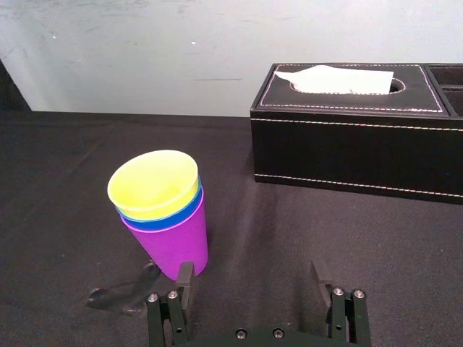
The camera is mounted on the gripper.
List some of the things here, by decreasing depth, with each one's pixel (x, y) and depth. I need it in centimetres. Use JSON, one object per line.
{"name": "white tissue", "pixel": [322, 79], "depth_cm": 29.9}
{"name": "black leather tissue box", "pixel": [407, 141], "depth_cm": 25.3}
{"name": "yellow cup", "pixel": [158, 184], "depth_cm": 23.3}
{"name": "purple cup", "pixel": [186, 241], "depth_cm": 21.1}
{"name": "blue cup", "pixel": [180, 216], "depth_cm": 19.2}

